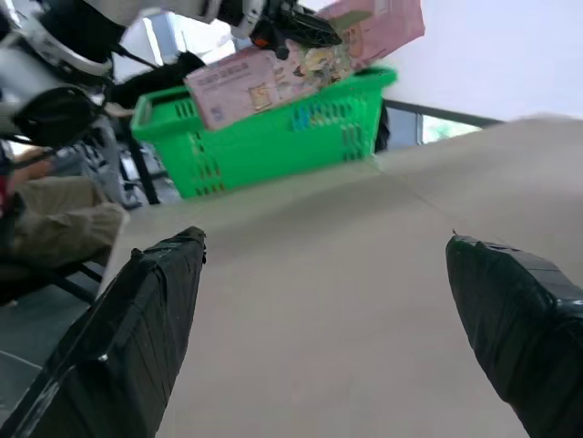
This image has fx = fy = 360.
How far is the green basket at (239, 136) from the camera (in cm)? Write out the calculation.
Actual size ≈ 33.7 cm
Opposite edges: (154, 145), (378, 123)
Size in pixels = √((378 - 154)² + (145 - 123)²) = 225 px
Depth = focal length × actual size / size in pixels = 360 × 33.7 / 225 = 53.9 cm
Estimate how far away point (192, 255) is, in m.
0.091
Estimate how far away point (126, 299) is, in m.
0.063
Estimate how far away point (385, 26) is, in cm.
40.3
